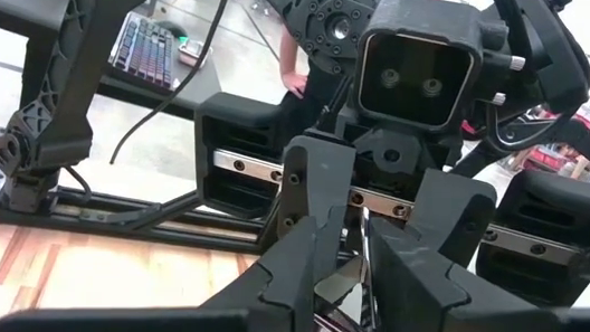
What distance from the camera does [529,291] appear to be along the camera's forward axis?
0.159 m

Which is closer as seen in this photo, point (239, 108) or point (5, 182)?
point (239, 108)

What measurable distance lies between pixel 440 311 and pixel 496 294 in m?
0.011

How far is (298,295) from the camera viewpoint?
0.066 m

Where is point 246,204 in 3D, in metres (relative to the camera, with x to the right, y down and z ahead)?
(-0.025, 0.020, 0.191)

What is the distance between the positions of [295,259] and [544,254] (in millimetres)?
129

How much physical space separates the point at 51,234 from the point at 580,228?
1.883 feet

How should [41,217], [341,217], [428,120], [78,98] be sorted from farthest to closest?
[41,217] → [78,98] → [428,120] → [341,217]

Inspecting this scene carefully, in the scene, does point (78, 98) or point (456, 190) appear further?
point (78, 98)

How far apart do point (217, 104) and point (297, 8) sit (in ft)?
0.363

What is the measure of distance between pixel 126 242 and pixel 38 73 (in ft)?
1.556

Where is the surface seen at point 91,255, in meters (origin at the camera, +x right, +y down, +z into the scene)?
(-0.276, 0.121, 0.499)

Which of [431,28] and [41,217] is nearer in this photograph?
[431,28]

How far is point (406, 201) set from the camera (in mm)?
158

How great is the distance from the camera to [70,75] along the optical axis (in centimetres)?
40.2

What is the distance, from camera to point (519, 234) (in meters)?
0.150

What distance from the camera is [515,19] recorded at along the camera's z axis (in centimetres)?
17.3

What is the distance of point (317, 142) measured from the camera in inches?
5.81

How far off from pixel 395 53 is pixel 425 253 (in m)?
0.091

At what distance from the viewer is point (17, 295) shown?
0.417 metres

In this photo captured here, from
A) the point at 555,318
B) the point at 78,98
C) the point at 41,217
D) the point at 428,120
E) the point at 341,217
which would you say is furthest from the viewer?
the point at 41,217

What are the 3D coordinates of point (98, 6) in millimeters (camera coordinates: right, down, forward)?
(-193, -157, 364)

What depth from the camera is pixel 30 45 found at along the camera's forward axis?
734mm
